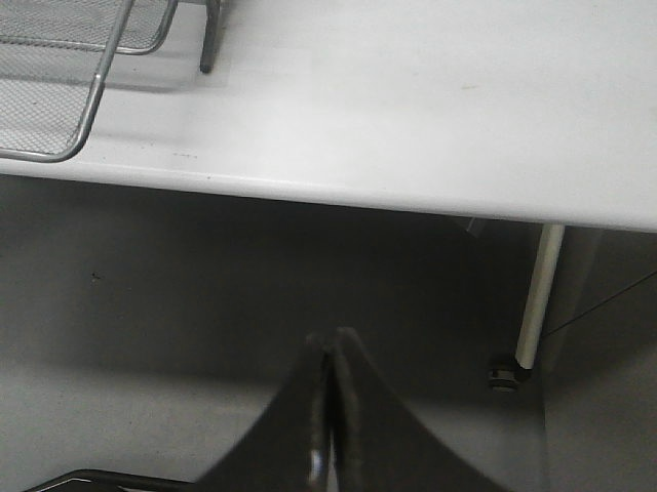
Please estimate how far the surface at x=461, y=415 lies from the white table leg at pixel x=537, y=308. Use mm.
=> They're about 292 mm apart.
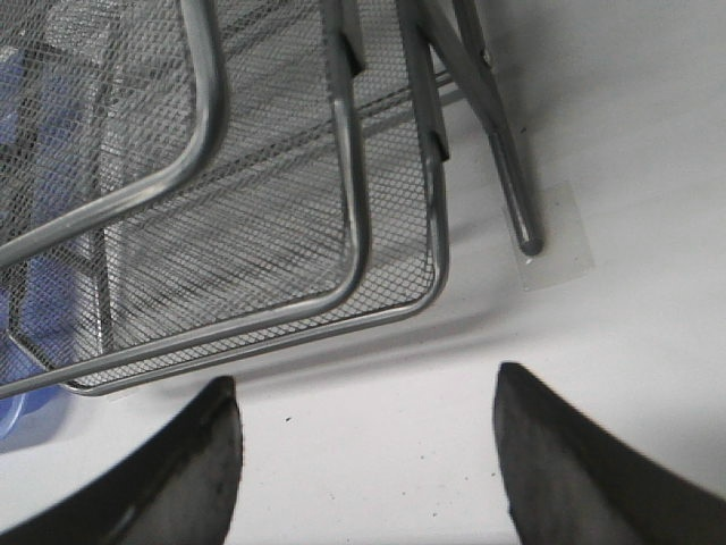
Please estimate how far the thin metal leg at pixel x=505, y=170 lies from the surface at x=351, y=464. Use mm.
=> They're about 155 mm apart.
